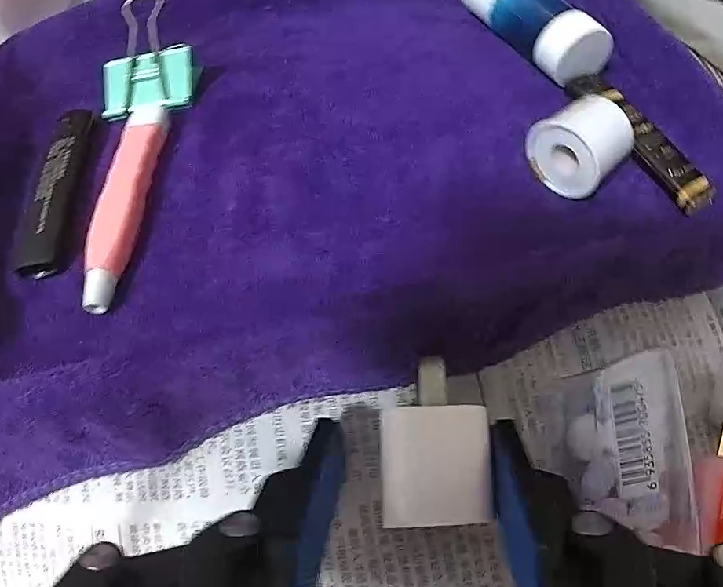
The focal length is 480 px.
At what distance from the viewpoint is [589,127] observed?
0.145 meters

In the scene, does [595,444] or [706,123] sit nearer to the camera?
[595,444]

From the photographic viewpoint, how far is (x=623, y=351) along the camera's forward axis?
0.458ft

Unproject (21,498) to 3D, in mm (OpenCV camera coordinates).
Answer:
(-111, 63, 115)

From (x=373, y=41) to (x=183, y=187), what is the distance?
114 mm

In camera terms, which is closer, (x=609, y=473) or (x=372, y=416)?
(x=609, y=473)

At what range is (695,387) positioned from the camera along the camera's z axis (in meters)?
0.133

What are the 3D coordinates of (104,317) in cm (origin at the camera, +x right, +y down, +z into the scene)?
(-8.5, 0.7, 14.2)

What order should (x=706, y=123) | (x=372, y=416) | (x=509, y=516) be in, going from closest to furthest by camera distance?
1. (x=509, y=516)
2. (x=372, y=416)
3. (x=706, y=123)

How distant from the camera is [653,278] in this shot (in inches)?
4.98

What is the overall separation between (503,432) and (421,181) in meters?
0.094

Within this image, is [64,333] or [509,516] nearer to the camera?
[509,516]

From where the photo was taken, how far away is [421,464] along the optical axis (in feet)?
0.338

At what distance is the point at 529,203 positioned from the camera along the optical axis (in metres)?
0.162

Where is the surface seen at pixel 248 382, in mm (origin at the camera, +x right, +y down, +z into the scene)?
(-27, 21, 112)

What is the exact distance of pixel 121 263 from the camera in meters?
0.145

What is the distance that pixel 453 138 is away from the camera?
176 mm

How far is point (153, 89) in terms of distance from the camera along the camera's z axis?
181 millimetres

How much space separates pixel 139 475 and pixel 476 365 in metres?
0.105

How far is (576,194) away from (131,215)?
0.156 metres

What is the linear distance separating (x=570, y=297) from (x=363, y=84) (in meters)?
0.127

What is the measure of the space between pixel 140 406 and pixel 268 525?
47 millimetres

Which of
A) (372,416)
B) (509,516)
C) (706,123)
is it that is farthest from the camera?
(706,123)
